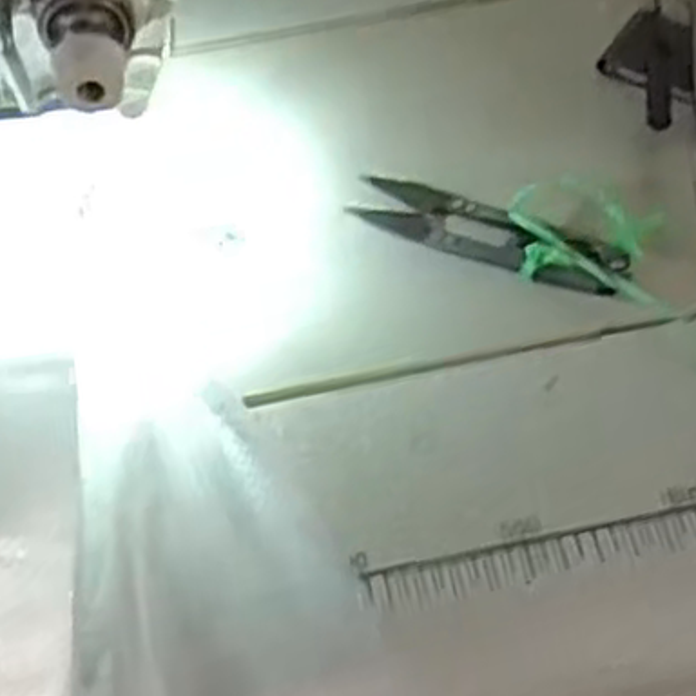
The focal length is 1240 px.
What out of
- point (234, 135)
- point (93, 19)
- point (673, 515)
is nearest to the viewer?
point (93, 19)

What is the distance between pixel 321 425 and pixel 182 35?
197 mm

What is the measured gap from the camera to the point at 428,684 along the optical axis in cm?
33.8

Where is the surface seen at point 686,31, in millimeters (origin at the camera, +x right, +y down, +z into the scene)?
(124, -116, 450)

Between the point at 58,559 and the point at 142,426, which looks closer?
the point at 58,559

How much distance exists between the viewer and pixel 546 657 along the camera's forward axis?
33.9 centimetres

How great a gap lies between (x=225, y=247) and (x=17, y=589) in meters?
0.139

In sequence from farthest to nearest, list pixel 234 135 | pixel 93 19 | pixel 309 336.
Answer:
pixel 234 135
pixel 309 336
pixel 93 19

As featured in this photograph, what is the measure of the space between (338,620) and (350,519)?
0.030 metres

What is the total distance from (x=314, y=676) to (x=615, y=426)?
0.377 feet

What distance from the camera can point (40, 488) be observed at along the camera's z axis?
0.340 metres

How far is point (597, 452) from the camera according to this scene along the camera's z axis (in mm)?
362

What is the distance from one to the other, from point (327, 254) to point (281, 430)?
2.73 inches

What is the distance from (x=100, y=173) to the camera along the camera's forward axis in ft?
1.423

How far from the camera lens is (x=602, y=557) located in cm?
34.4

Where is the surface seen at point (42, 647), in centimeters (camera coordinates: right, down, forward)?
(-7.9, 7.8, 32.6)

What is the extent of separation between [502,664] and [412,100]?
0.220 m

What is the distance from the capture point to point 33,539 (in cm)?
33.3

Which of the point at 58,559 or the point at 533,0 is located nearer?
the point at 58,559

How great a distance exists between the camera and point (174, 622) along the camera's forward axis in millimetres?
340

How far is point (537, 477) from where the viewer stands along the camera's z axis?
35.7 cm

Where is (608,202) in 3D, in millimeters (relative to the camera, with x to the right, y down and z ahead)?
(88, -49, 417)

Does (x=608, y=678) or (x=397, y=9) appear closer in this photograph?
(x=608, y=678)
